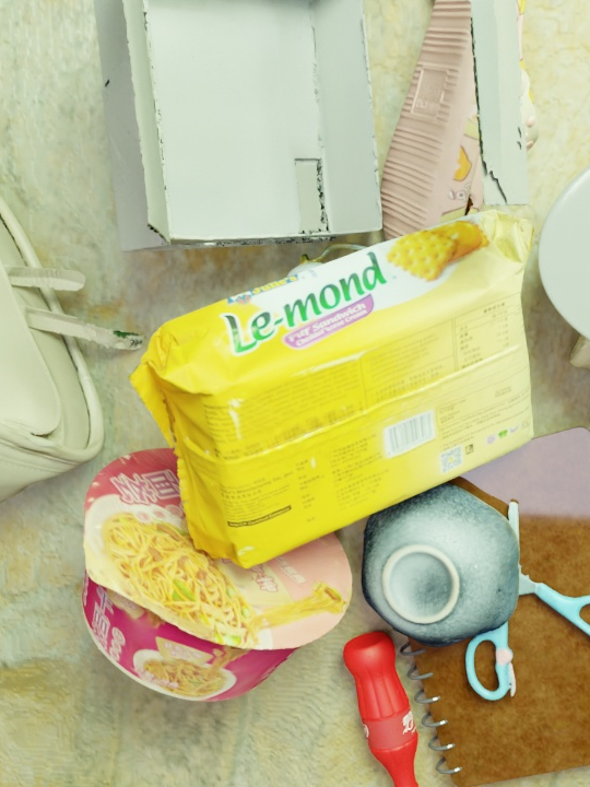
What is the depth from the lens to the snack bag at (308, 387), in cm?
58.5
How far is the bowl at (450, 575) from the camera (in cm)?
64.1
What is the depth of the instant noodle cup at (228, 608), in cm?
64.6
